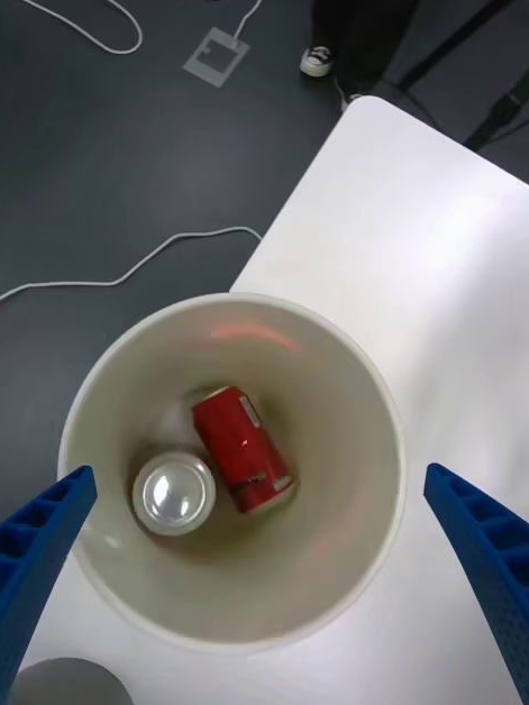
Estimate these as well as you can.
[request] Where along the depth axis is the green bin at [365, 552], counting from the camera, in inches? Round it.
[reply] The camera is 11 in from the green bin at [365, 552].
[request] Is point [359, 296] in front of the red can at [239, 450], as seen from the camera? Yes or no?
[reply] No.
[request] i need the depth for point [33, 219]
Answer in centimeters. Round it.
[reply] I'd say 130 cm.
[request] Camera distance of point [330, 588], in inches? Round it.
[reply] I'd estimate 11 in.
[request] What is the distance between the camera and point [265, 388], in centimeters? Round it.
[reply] Depth: 43 cm.
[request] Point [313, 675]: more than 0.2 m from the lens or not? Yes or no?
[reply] Yes.
